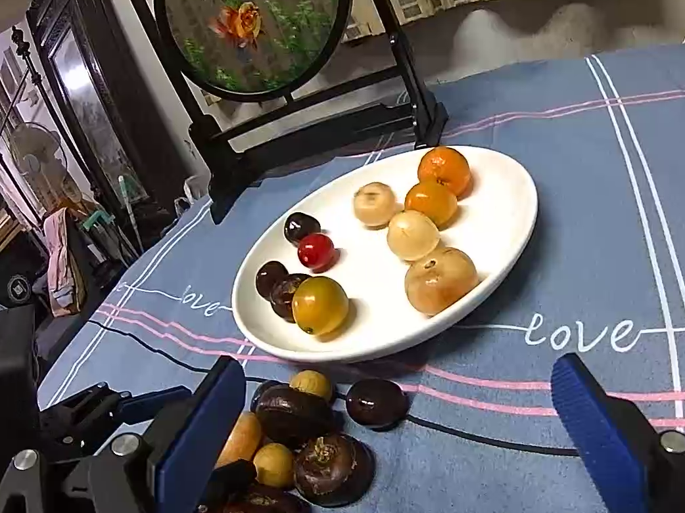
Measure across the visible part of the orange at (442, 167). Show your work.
Physical size ≈ 4.6 cm
Endpoints: (421, 158), (470, 179)
Size in the image = √((470 - 421)² + (179 - 158)²) = 53 px
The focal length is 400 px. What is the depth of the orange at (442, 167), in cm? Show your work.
Distance from the camera = focal length · physical size / size in the image = 400 · 4.6 / 53 = 34.7 cm
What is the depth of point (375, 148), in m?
0.540
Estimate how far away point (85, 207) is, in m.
1.780
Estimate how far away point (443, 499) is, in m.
0.161
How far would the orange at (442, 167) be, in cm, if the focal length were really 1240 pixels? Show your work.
Distance from the camera = focal length · physical size / size in the image = 1240 · 4.6 / 53 = 107.6 cm
